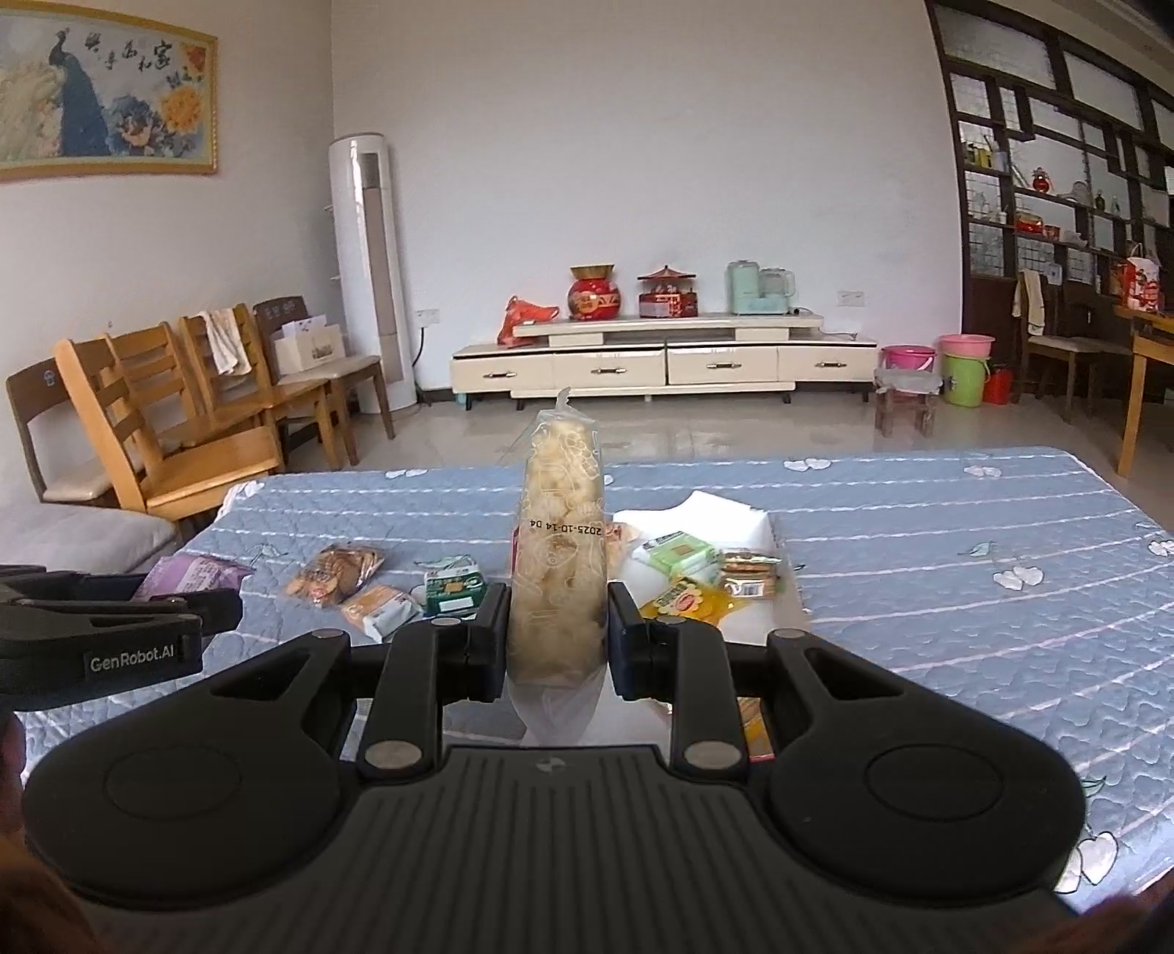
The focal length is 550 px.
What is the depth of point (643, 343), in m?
2.550
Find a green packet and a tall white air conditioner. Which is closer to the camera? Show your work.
Green packet: pixel (454, 584), depth: about 45.4 cm
Tall white air conditioner: pixel (360, 160), depth: about 235.9 cm
Compare the depths: 45.4 < 235.9
Closer: green packet
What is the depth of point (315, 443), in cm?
240.8
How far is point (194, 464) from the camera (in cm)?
110.7
